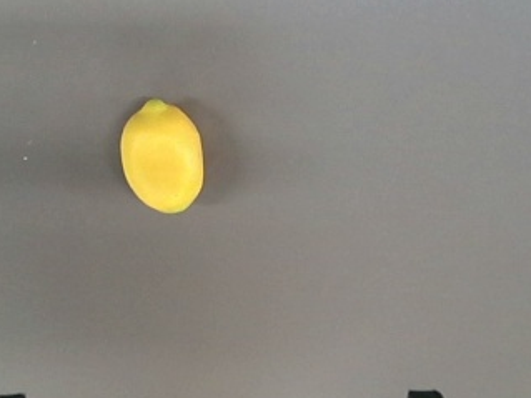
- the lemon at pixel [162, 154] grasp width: 0.06 m
